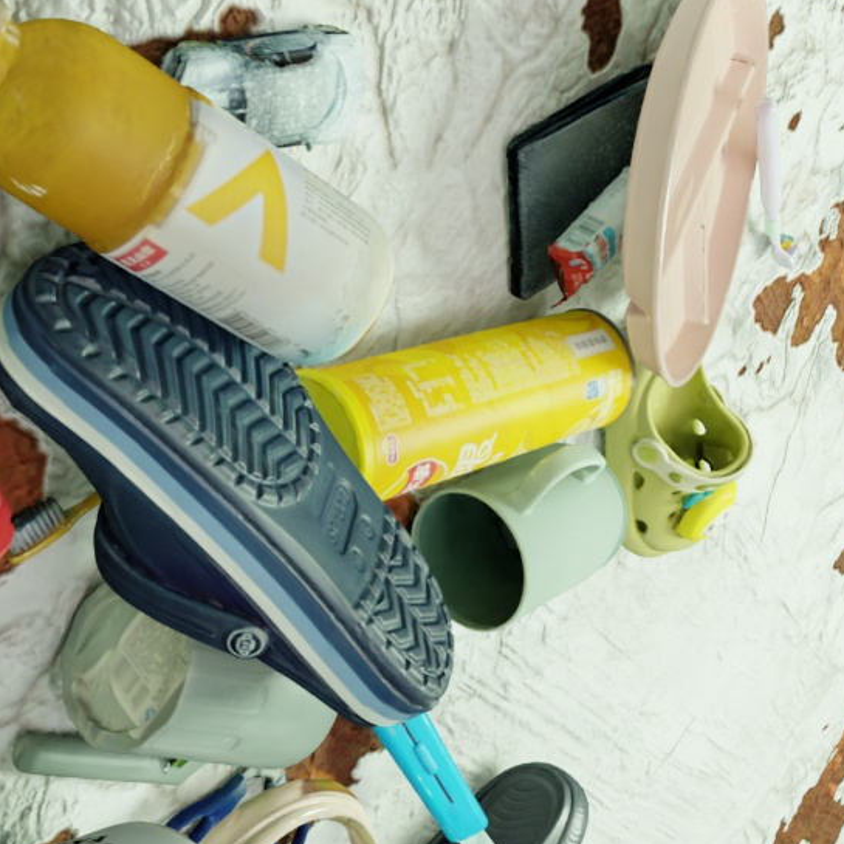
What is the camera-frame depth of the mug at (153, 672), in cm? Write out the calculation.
Edges: (69, 621), (319, 746)
Physical size across the line of sight ≈ 12.8 cm
Apparent size = √((319 - 69)² + (746 - 621)²) = 280 px
Focal length ≈ 1420 px
Distance from the camera = focal length · physical size / apparent size = 1420 · 12.8 / 280 = 64.9 cm
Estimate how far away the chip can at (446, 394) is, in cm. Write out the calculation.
Edges: (334, 437), (634, 370)
Physical size across the line of sight ≈ 15.6 cm
Apparent size = √((634 - 334)² + (437 - 370)²) = 307 px
Distance from the camera = focal length · physical size / apparent size = 1420 · 15.6 / 307 = 72.2 cm
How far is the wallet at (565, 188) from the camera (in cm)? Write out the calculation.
Edges: (651, 63), (509, 284)
Physical size across the line of sight ≈ 14.3 cm
Apparent size = √((651 - 509)² + (284 - 63)²) = 263 px
Distance from the camera = focal length · physical size / apparent size = 1420 · 14.3 / 263 = 77.2 cm
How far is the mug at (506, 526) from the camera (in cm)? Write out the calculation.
Edges: (430, 572), (617, 480)
Physical size across the line of sight ≈ 11.6 cm
Apparent size = √((617 - 430)² + (572 - 480)²) = 208 px
Distance from the camera = focal length · physical size / apparent size = 1420 · 11.6 / 208 = 79.2 cm
